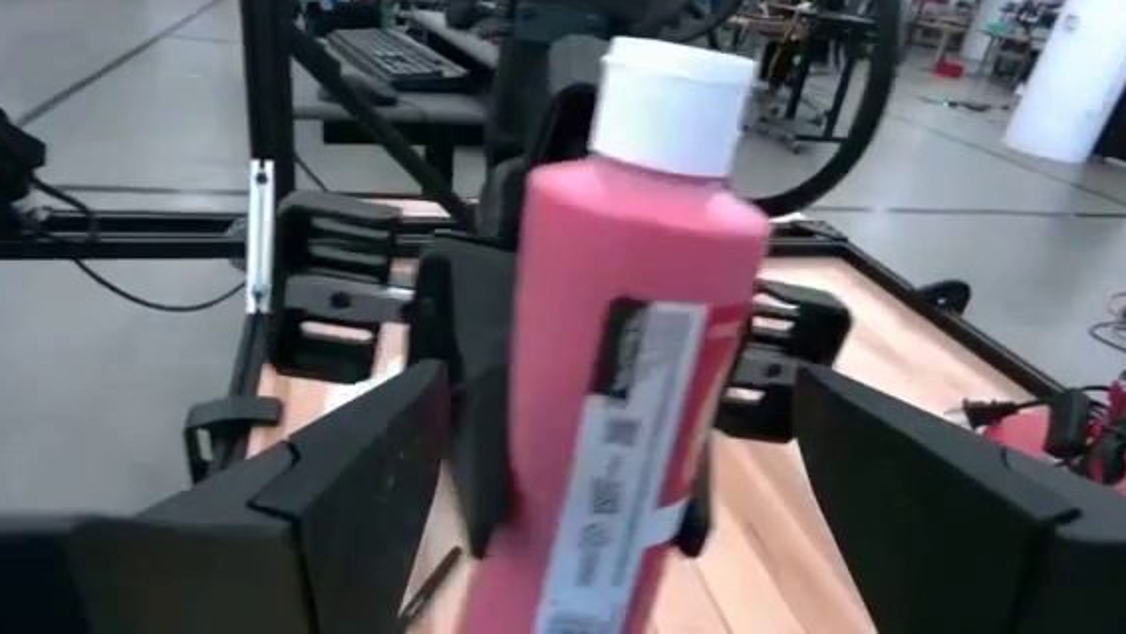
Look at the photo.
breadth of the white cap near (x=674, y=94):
2.5 cm.
